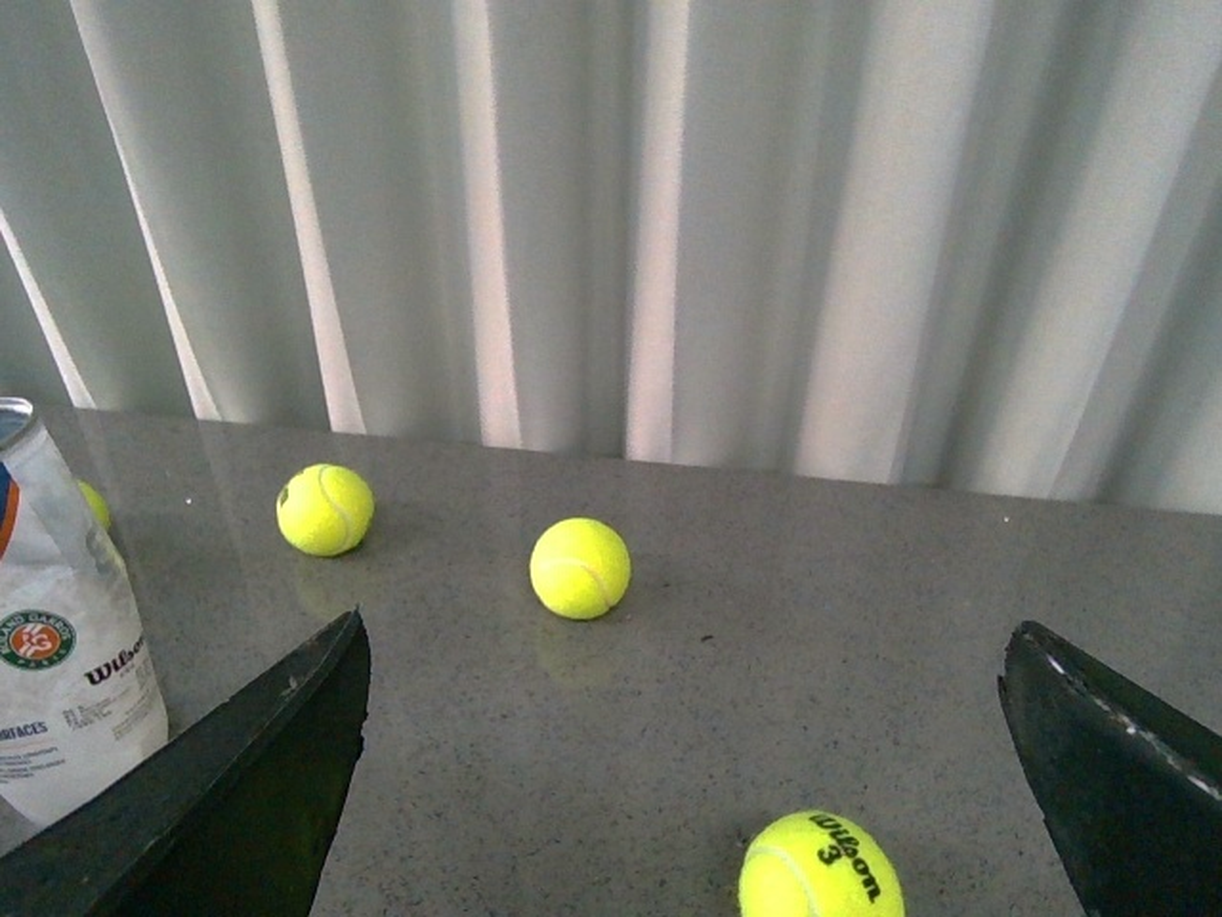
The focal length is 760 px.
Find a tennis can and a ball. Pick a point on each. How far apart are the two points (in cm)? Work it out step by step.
Tennis can: at (56, 650), depth ≈ 31.0 cm
Ball: at (821, 872), depth ≈ 29.5 cm
Gap in the image plane ≈ 32.1 cm
Depth gap = 31.0 − 29.5 = 1.5 cm
Straight-line distance = √(gap in the image plane² + depth gap²) = √(32.1² + 1.5²) = 32.1 cm
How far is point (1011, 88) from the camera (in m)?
0.53
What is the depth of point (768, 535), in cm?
61.6
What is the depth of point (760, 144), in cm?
56.3
